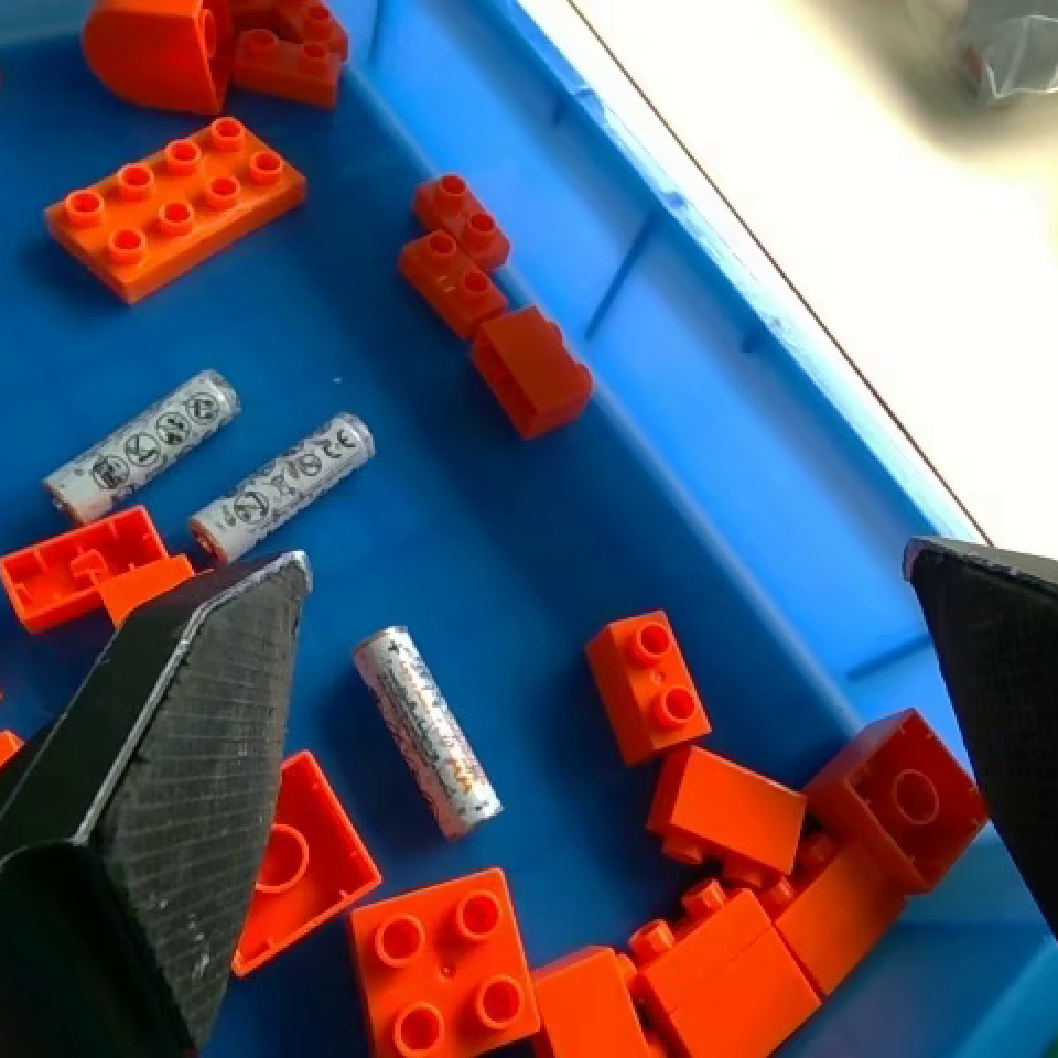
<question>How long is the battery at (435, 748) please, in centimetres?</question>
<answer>approx. 4.4 centimetres</answer>
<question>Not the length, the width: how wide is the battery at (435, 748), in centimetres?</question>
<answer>approx. 1.3 centimetres</answer>
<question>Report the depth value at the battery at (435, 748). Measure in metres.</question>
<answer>approx. 0.177 metres</answer>
